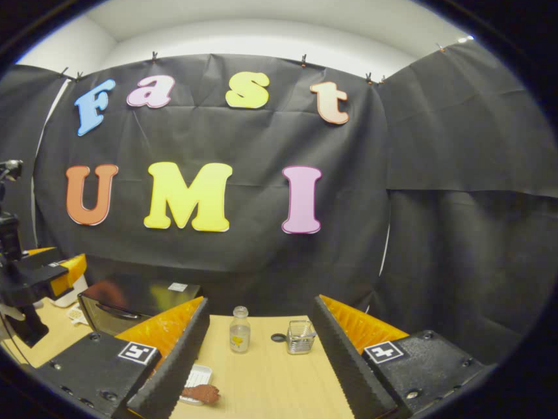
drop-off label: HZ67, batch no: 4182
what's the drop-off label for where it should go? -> the drop-off label is HZ67.
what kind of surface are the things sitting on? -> a light wooden table
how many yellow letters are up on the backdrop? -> there are two yellow letters.
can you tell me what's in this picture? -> a fisheye view of a black gripper with orange fingers over a light wooden table with a small glass bottle and a little square container, in front of a black curtain with colourful letters reading fast umi.
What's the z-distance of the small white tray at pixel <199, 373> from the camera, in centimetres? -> roughly 34.2 cm
